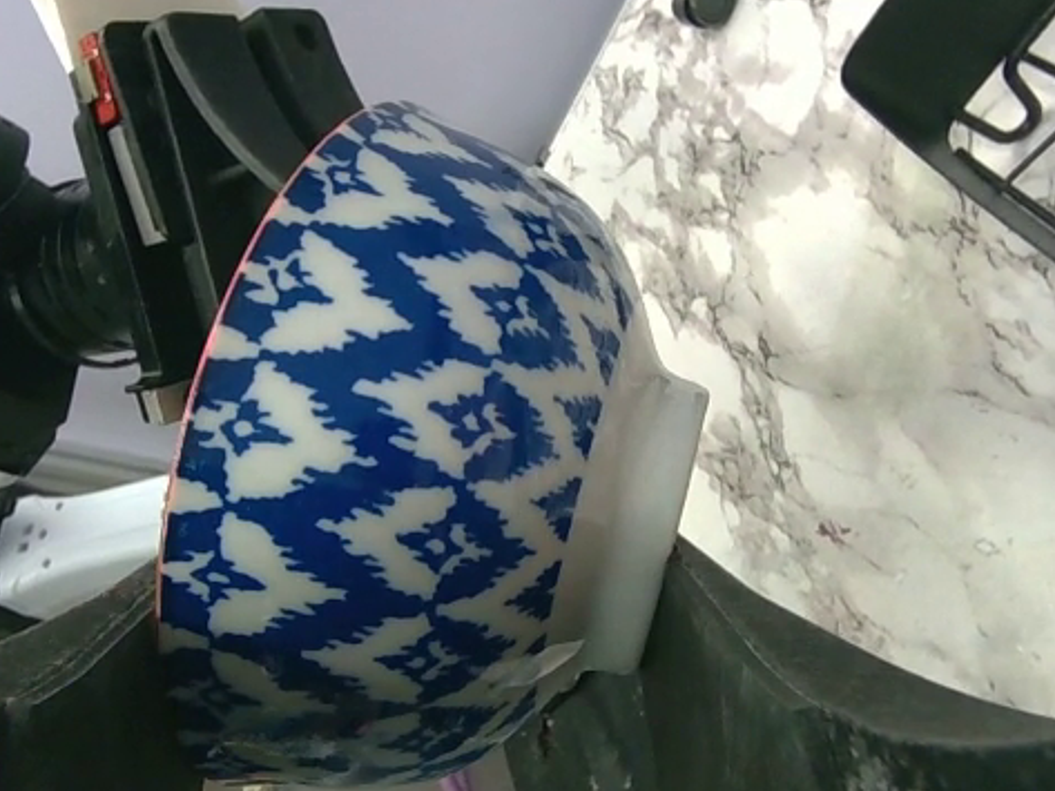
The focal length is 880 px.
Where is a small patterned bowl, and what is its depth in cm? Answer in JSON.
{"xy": [429, 486], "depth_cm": 9.9}
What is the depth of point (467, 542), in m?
0.10
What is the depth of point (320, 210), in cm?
10.4
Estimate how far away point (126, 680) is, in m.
0.09
